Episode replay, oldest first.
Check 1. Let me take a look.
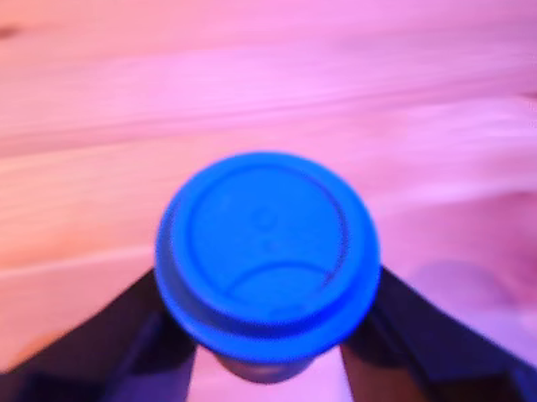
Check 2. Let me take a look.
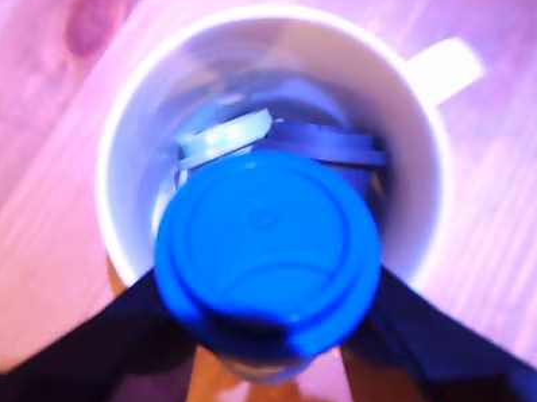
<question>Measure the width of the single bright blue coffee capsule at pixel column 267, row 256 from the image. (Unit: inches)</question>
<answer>around 1.2 inches</answer>
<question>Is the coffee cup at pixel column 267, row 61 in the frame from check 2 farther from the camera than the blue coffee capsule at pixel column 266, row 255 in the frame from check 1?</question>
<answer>yes</answer>
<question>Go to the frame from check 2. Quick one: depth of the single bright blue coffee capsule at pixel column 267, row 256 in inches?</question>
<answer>around 3.2 inches</answer>
